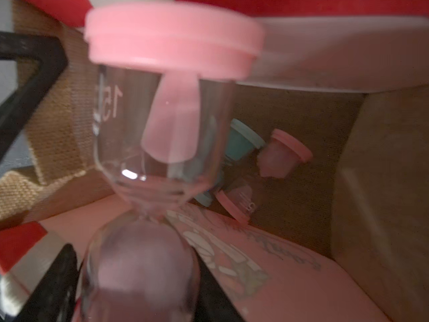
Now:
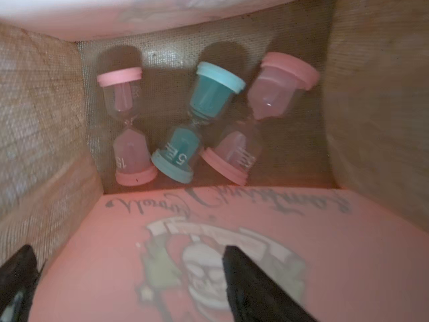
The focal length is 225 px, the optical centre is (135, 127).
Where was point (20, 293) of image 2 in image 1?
on the gripper
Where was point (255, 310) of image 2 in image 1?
on the gripper
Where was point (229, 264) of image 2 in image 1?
on the gripper
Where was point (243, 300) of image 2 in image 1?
on the gripper
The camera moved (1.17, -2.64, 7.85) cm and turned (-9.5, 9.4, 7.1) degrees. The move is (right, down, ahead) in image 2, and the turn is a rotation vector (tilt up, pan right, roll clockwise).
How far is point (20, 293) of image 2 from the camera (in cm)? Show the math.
In image 1: it moves with the camera, so can't triangulate
Estimated depth ≈ 8.3 cm
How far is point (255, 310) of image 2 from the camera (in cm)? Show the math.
In image 1: it moves with the camera, so can't triangulate
Estimated depth ≈ 7.2 cm
